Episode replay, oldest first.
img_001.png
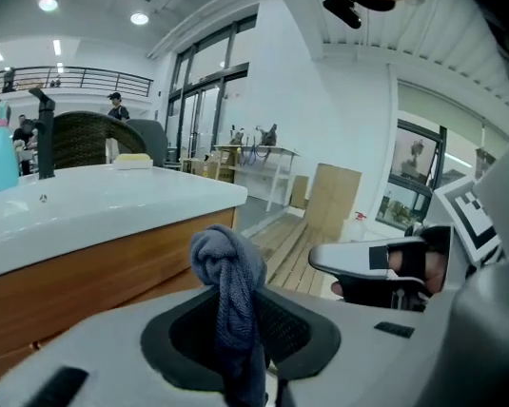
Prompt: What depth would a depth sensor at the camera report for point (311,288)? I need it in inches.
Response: 35.2 inches.

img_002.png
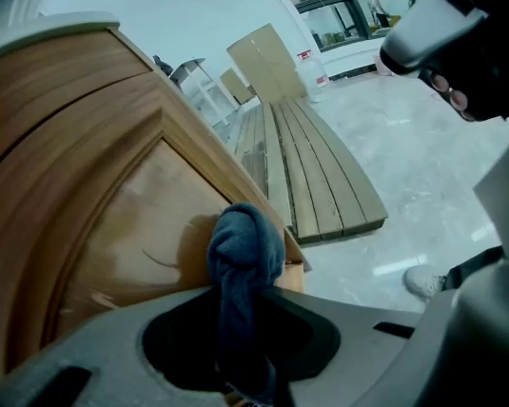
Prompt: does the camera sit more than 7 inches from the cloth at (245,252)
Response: No.

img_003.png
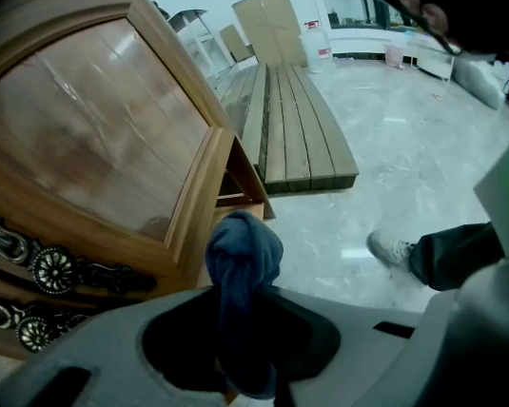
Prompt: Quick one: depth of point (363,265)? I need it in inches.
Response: 15.4 inches.

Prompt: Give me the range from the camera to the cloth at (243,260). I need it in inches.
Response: 3.8 inches.

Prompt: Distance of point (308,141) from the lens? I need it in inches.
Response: 23.4 inches.

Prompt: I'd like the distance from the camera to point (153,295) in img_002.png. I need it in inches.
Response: 2.2 inches.

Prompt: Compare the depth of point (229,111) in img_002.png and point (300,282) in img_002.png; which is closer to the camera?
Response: Point (300,282) in img_002.png.

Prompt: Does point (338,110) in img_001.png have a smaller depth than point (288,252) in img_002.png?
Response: No.

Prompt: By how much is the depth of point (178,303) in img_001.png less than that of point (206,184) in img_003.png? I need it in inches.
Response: 4.1 inches.

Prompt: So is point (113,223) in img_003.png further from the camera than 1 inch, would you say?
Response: Yes.

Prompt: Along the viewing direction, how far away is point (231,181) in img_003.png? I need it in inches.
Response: 16.4 inches.

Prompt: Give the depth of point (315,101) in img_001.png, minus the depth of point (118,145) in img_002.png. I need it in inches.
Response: 71.0 inches.

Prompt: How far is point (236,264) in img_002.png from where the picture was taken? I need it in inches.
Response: 3.7 inches.

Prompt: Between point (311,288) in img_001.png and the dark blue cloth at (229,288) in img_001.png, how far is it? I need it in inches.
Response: 41.4 inches.

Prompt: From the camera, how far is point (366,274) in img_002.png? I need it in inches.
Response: 16.6 inches.

